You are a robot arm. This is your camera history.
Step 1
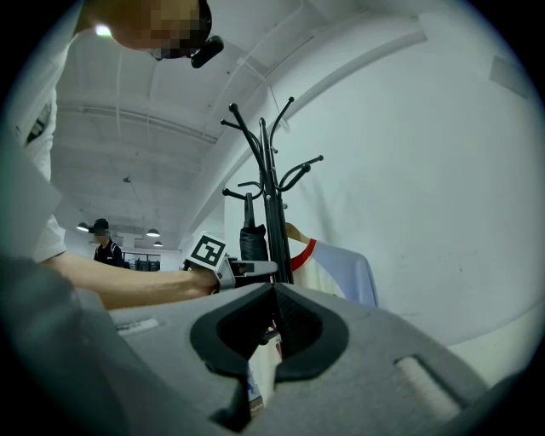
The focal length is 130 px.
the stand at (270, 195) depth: 358 millimeters
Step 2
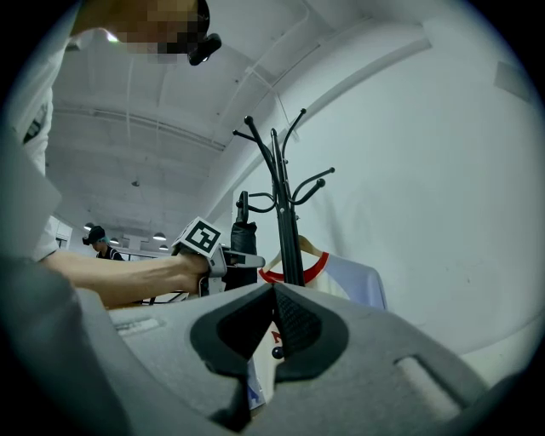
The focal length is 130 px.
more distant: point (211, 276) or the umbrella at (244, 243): the umbrella at (244, 243)
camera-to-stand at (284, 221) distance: 353 millimeters
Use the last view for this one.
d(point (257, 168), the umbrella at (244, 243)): 1129 millimeters
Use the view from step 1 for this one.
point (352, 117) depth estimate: 496 millimeters
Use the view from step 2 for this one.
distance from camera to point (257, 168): 1275 millimeters
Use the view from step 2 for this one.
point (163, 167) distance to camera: 2653 millimeters
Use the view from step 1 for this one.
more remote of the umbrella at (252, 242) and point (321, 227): point (321, 227)
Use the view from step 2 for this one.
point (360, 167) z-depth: 502 millimeters
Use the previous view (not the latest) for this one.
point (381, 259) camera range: 370 millimeters
